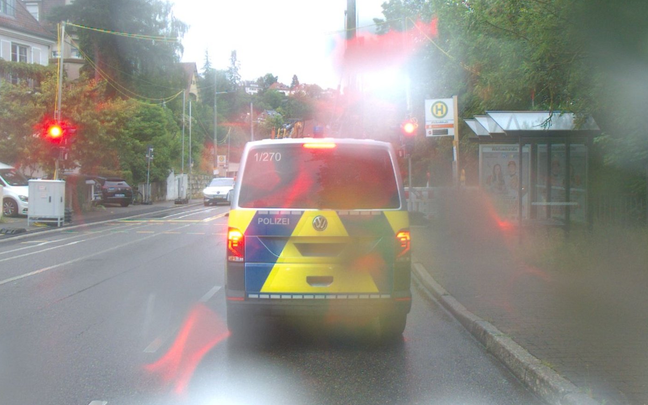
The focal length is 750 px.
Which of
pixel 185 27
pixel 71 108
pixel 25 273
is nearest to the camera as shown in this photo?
pixel 25 273

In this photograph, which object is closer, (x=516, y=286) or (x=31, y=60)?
(x=516, y=286)

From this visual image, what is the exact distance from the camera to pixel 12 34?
3776 centimetres

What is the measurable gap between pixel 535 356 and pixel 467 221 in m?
16.6

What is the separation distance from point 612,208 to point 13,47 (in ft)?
98.5

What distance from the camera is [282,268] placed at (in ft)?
22.9

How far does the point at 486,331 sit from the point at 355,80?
2034 inches

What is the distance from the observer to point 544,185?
19.2 meters

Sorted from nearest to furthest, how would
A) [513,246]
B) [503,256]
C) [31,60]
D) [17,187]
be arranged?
[503,256] → [513,246] → [17,187] → [31,60]

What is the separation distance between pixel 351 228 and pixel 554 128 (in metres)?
8.90

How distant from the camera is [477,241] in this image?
56.6 feet

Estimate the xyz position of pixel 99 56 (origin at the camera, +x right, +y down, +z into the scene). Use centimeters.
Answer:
(-1373, -848, 4513)

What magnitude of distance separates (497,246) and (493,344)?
921 centimetres

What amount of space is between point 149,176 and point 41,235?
2018 cm

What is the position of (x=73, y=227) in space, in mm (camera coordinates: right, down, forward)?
(-7566, 715, 22389)

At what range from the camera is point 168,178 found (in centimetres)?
4609

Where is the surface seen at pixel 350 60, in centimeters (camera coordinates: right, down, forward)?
(207, -1052, 5807)

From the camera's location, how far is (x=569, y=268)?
12.2 metres

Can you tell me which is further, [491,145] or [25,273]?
[491,145]

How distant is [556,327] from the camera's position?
7.43 m

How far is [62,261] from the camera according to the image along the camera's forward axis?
532 inches

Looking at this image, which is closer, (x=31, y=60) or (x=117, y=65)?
(x=31, y=60)

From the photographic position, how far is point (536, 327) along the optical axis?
7.48 meters
